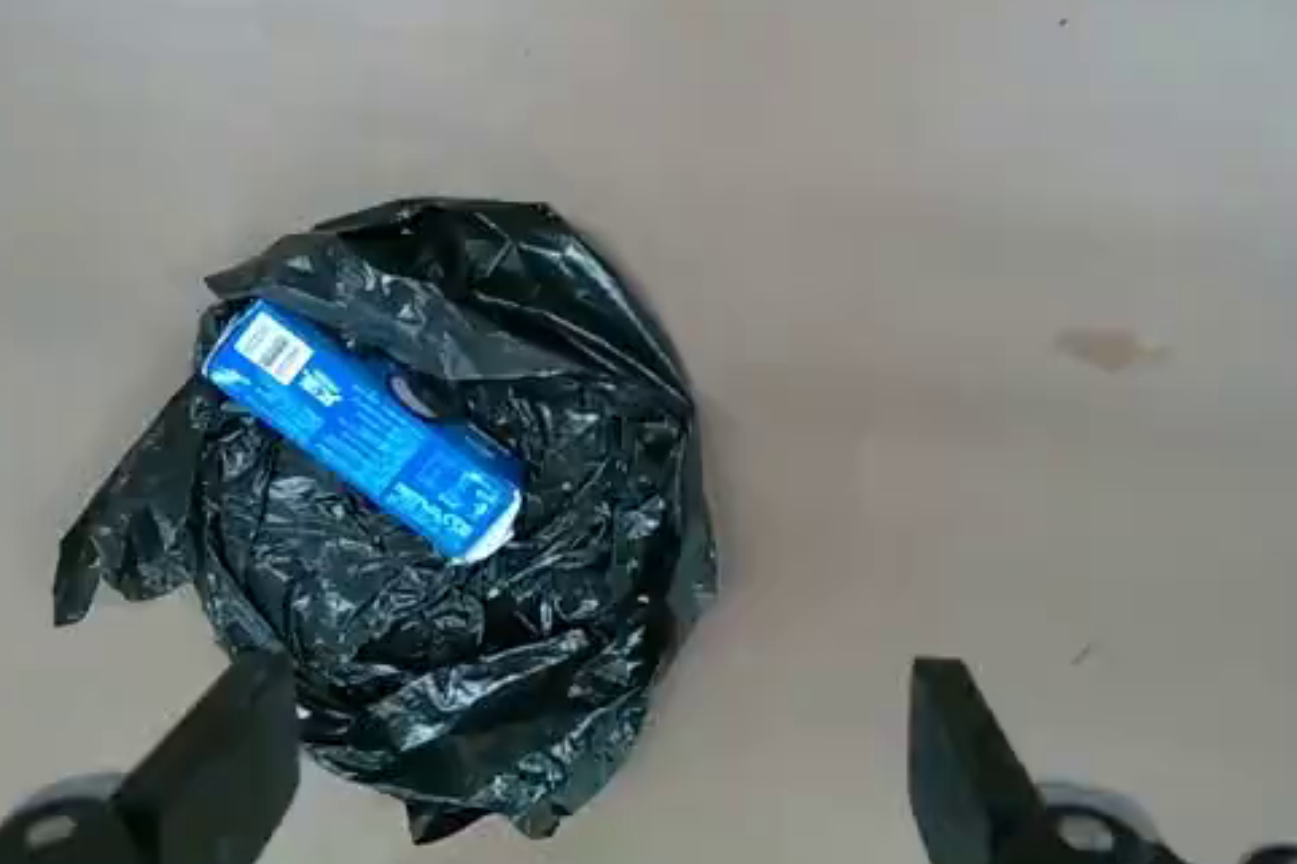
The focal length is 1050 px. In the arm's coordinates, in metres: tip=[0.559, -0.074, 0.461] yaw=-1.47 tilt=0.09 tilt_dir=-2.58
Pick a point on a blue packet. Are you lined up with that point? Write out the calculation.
Blue packet: at (448, 480)
Spot straight below the gripper: (630, 257)
Offset right in the picture: about -0.100 m
Offset up in the picture: about -0.116 m
Picture right, in the arm's axes = (cos(yaw), sin(yaw)) = (cos(-1.47), sin(-1.47)) = (0.101, -0.995)
Picture up, in the arm's axes = (-sin(yaw), cos(yaw)) = (0.995, 0.101)
Move = offset right * picture right + offset up * picture up = -0.100 * (0.101, -0.995) + (-0.116) * (0.995, 0.101) = (-0.126, 0.088) m
Goal = tip + move = (0.559, -0.074) + (-0.126, 0.088) = (0.433, 0.014) m
Distance to move = sqrt((-0.126)^2 + 0.088^2) = 0.154 m
Lined up (within 0.02 m)? 0.154 >= 0.02, so no
